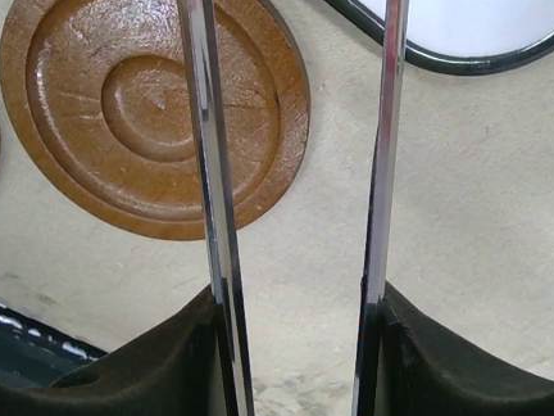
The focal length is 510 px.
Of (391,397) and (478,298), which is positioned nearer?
(391,397)

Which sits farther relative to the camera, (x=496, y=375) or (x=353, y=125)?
(x=353, y=125)

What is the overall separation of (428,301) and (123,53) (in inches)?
6.49

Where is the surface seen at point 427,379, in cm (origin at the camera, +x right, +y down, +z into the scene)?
(2.2, 2.5, 7.1)

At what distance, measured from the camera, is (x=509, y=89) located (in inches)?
6.87

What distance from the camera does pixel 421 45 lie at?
0.507 ft

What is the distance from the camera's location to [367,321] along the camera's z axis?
0.126 meters

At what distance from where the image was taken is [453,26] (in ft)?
0.510

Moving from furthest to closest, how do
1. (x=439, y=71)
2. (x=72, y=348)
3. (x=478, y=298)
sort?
1. (x=72, y=348)
2. (x=478, y=298)
3. (x=439, y=71)

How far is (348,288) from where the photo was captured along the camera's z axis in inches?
9.10

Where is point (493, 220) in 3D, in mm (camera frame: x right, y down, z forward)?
(89, 5, 204)

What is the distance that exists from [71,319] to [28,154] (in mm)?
101

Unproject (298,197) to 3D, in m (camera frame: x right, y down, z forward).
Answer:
(0.009, -0.004, 0.207)

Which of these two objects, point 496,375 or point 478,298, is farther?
point 478,298

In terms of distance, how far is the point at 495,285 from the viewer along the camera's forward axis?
0.221 metres

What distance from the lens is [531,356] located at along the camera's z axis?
9.56 inches

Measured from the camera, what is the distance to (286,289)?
235mm

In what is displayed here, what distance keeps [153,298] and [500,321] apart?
168mm

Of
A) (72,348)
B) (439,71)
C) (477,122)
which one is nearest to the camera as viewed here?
(439,71)

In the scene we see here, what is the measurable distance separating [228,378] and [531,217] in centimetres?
14.7

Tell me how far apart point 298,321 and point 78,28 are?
6.15 inches

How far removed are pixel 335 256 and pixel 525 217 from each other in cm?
8.1

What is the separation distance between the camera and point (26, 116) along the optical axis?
18.8 cm
